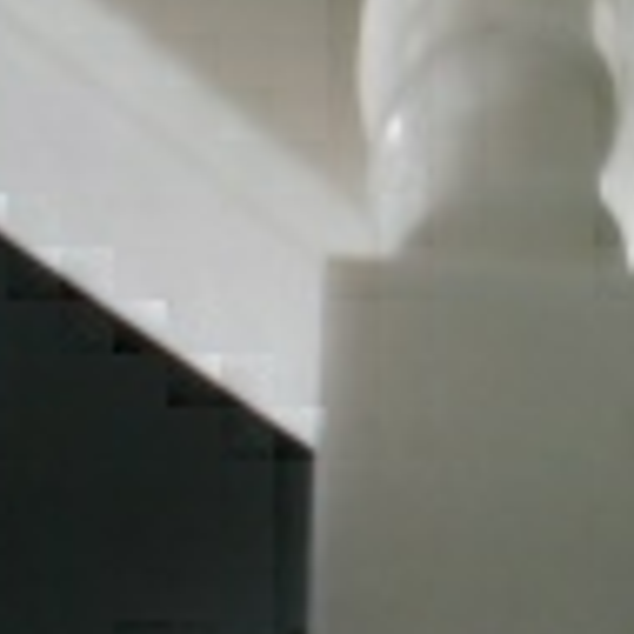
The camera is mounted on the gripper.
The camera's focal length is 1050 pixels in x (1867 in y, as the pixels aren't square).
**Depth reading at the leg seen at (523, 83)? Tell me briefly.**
Maybe 8.2 cm.

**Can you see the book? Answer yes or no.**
No

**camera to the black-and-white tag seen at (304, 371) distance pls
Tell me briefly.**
This photo doesn't show any black-and-white tag.

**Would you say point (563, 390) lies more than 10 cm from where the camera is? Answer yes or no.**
No

